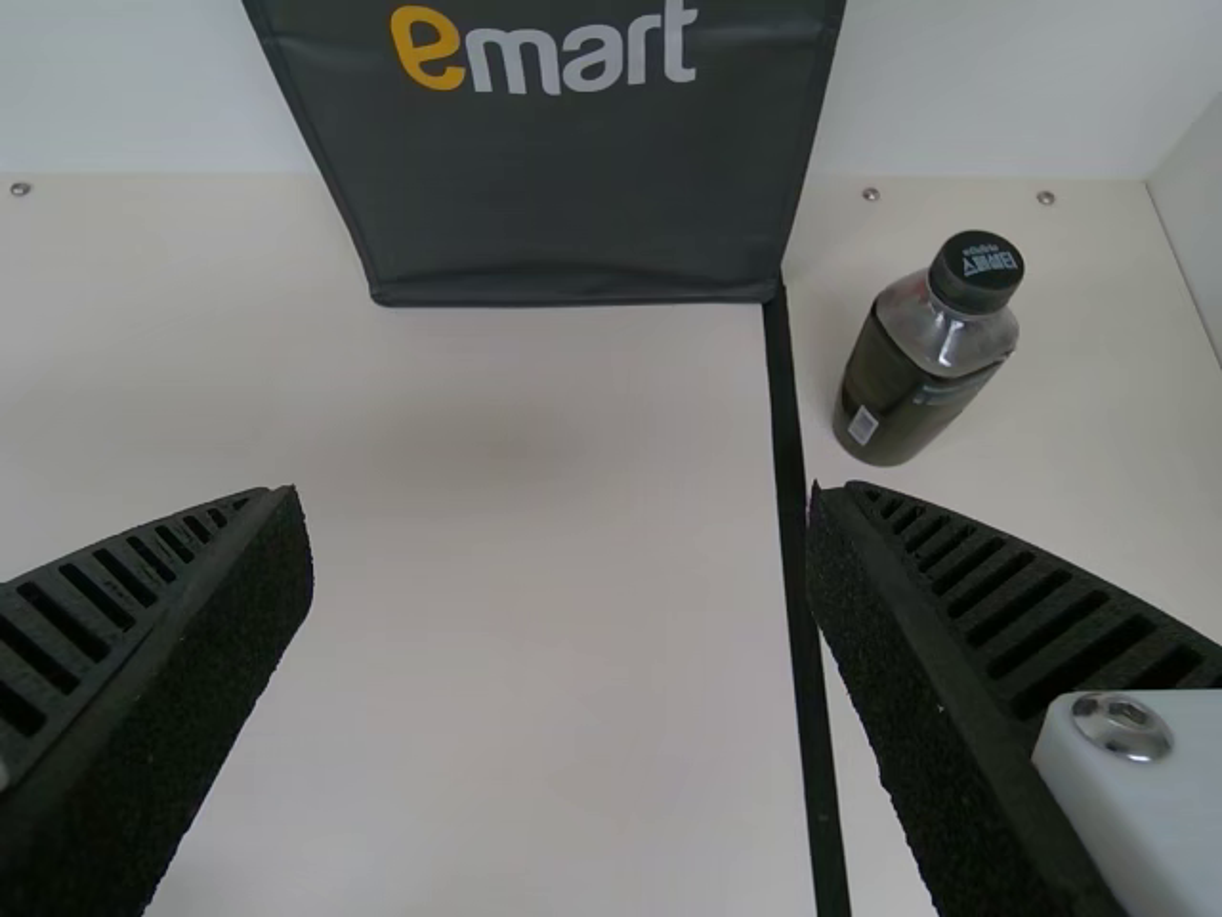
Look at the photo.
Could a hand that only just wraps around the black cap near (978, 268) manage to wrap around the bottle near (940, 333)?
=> No
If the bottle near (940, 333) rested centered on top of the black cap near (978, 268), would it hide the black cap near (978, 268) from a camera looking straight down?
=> Yes
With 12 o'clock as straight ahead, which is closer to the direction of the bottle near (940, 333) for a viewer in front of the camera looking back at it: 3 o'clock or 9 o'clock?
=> 9 o'clock
